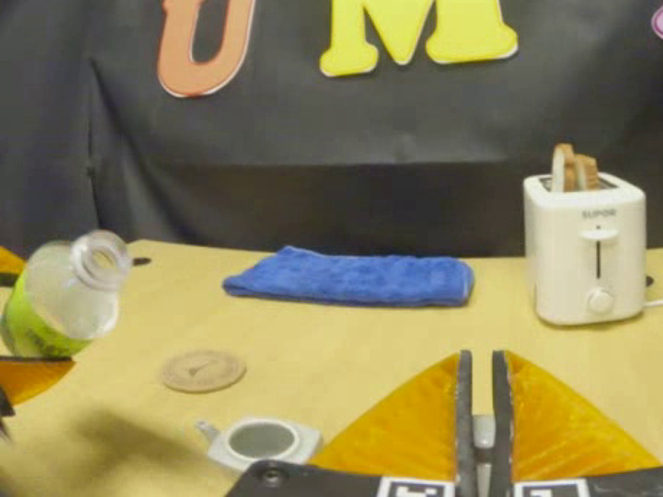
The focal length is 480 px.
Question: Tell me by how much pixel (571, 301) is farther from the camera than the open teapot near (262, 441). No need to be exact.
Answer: about 162mm

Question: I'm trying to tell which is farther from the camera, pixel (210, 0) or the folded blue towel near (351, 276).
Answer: pixel (210, 0)

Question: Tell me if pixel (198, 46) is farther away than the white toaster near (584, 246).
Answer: yes

